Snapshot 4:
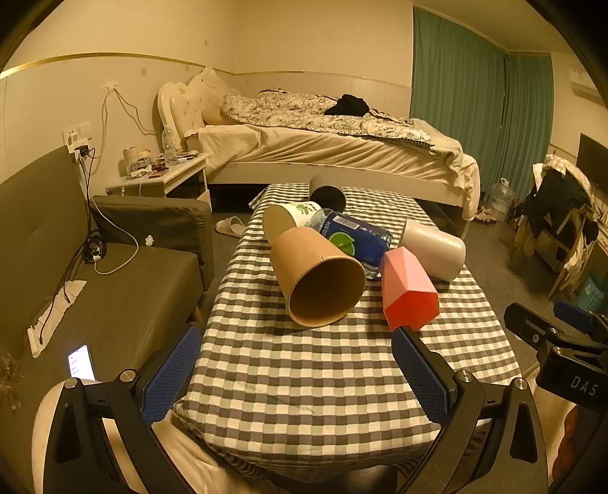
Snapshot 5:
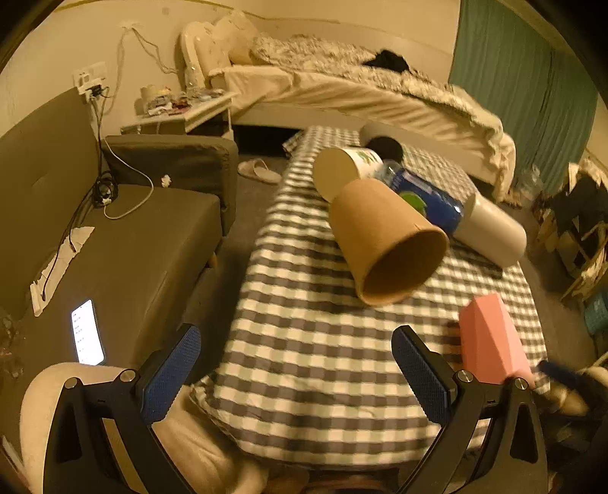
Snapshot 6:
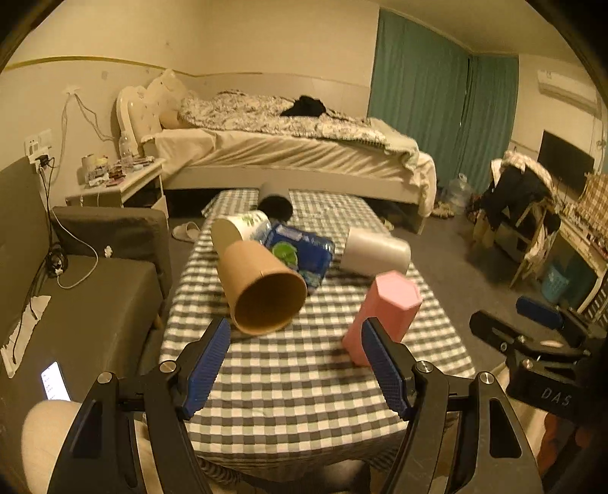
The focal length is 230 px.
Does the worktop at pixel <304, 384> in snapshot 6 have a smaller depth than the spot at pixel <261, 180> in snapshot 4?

yep

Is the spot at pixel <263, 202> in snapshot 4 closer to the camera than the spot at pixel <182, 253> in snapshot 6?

yep

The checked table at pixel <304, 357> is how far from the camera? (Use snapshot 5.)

16.2 centimetres

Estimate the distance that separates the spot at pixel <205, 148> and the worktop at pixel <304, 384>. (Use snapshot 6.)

132.4 centimetres

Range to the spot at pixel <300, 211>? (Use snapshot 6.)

51.6 centimetres

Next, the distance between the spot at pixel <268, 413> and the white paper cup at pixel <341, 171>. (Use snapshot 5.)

24.2 centimetres

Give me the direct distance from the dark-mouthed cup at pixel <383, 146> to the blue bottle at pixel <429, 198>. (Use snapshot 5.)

15.6 centimetres

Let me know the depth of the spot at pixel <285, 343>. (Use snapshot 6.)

25.0 centimetres

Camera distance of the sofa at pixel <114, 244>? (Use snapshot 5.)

47.0 centimetres

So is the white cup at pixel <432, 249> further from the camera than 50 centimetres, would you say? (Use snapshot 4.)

nope

